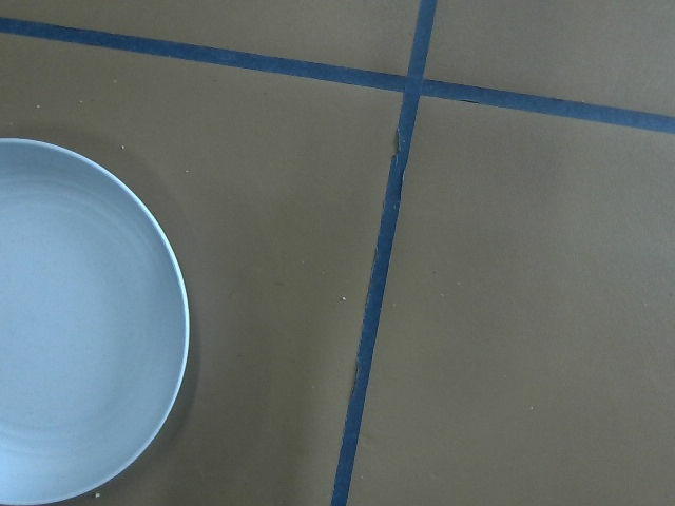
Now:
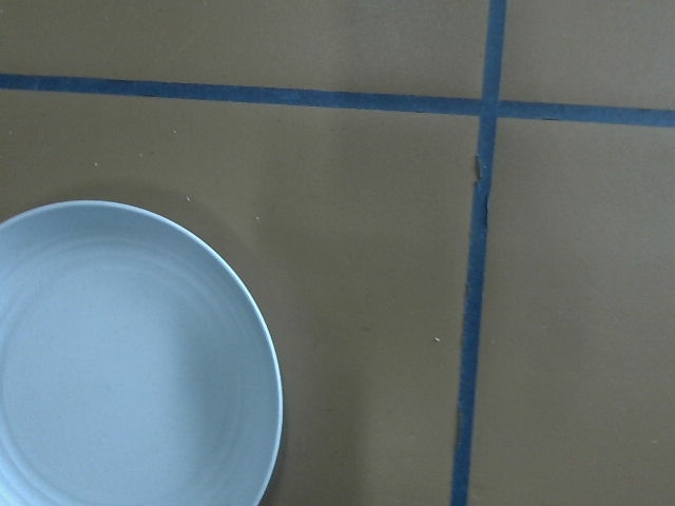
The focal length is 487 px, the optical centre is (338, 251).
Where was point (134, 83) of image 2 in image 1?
[80, 31]
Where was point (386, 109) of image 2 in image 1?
[316, 77]
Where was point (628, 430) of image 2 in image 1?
[510, 398]
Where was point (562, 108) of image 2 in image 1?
[481, 91]
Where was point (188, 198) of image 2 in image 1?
[123, 146]
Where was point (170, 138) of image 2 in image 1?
[110, 87]
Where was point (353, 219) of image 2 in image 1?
[277, 180]
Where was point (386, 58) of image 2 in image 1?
[321, 28]
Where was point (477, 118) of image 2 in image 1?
[401, 94]
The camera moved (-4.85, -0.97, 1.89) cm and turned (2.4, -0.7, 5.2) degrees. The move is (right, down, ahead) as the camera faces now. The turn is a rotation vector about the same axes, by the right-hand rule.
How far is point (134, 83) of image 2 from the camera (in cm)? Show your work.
Same point in image 1: (80, 31)
Lens distortion: small
Corrected for the turn = (80, 31) rotated by (-2.4, 0.7, -5.2) degrees = (74, 80)
Parallax in x = 74 − 134 = -60 px
Pixels from centre = 74 − 338 = -264 px
Depth = (focal length × move right − pixels from centre × move ahead) / parallax = (487 × (-4.85) − (-264) × 1.89) / (-60) = (-2361.95 − (-498.96)) / (-60) = -1862.99 / (-60) = 31.0 cm
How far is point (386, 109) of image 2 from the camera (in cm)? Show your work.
Same point in image 1: (316, 77)
Lens distortion: small
Corrected for the turn = (316, 77) rotated by (-2.4, 0.7, -5.2) degrees = (308, 102)
Parallax in x = 308 − 386 = -78 px
Pixels from centre = 308 − 338 = -30 px
Depth = (focal length × move right − pixels from centre × move ahead) / parallax = (487 × (-4.85) − (-30) × 1.89) / (-78) = (-2361.95 − (-56.7)) / (-78) = -2305.25 / (-78) = 29.6 cm
